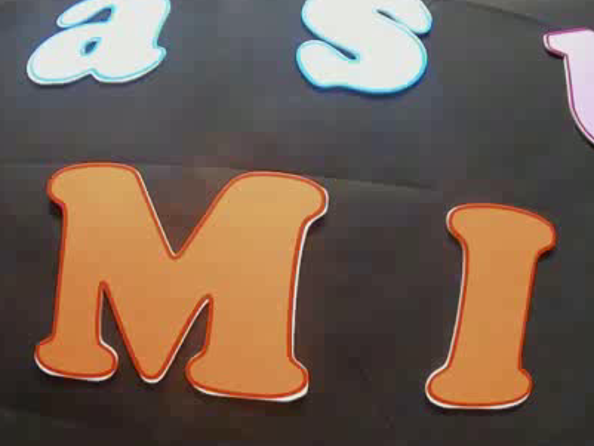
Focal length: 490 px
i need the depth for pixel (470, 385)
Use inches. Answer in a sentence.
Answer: The range from the camera to pixel (470, 385) is 22.3 inches.
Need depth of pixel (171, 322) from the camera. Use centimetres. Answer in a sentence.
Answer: The distance from the camera to pixel (171, 322) is 54.6 centimetres.
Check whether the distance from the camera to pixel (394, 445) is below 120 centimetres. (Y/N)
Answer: Y.
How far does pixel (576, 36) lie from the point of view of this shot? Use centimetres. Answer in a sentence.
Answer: Pixel (576, 36) appears at a camera distance of 71.5 centimetres.
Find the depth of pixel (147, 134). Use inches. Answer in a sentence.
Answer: The depth of pixel (147, 134) is 23.9 inches.
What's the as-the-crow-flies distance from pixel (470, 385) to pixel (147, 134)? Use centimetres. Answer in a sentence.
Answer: Measured in 3D, the distance from pixel (470, 385) to pixel (147, 134) is 57.8 centimetres.
